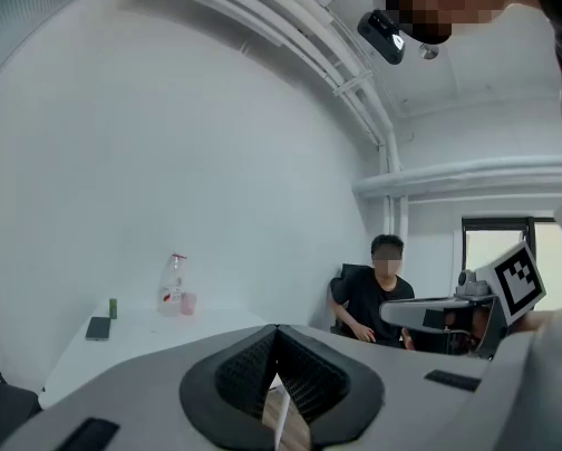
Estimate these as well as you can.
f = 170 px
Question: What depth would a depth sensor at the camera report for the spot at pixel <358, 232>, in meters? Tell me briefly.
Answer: Estimated at 2.00 meters.

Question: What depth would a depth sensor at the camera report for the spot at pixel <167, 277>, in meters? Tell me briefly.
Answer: Estimated at 0.67 meters.

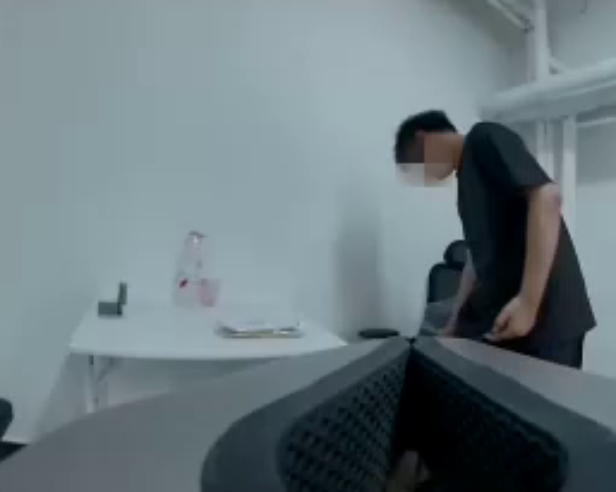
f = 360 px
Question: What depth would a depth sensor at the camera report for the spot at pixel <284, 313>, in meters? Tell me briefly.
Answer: Estimated at 1.63 meters.

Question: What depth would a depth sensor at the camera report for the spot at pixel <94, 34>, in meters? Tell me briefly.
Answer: Estimated at 1.31 meters.

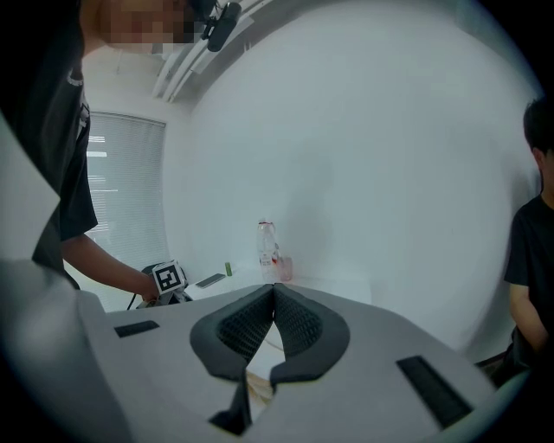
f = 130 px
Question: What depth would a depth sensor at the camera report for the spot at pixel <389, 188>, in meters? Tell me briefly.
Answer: Estimated at 0.37 meters.

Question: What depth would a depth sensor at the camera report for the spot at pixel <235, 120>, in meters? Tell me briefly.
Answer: Estimated at 0.77 meters.

